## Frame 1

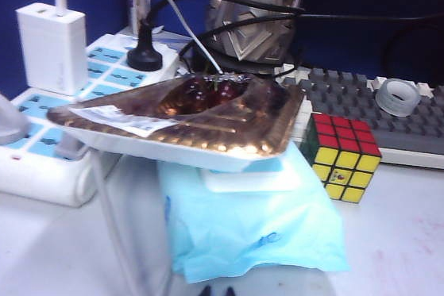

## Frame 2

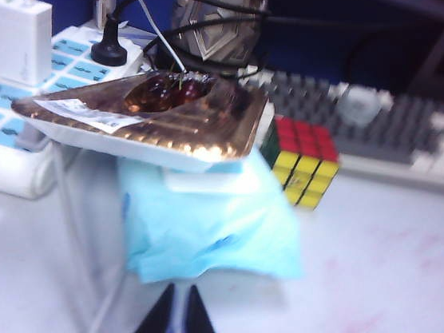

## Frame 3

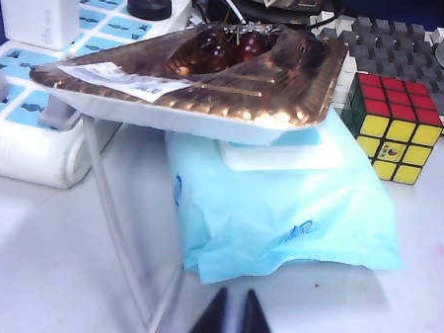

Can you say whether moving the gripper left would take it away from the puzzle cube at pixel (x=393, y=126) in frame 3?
Yes.
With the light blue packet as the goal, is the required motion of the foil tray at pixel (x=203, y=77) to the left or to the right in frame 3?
Right.
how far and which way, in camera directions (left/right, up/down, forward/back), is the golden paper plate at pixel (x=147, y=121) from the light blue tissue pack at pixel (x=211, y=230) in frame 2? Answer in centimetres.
Left by 3.8cm / up by 6.8cm / back by 1.5cm.
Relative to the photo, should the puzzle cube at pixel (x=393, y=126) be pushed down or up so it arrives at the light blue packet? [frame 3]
Down.
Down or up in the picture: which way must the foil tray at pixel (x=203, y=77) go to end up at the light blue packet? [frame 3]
Down.
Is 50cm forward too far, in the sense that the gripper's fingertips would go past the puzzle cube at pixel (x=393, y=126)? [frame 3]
Yes.
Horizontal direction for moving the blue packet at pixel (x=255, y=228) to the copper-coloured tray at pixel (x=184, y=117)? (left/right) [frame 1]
Left.
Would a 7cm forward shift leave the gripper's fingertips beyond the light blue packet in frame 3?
No.
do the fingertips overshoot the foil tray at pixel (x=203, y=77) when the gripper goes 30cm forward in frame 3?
Yes.
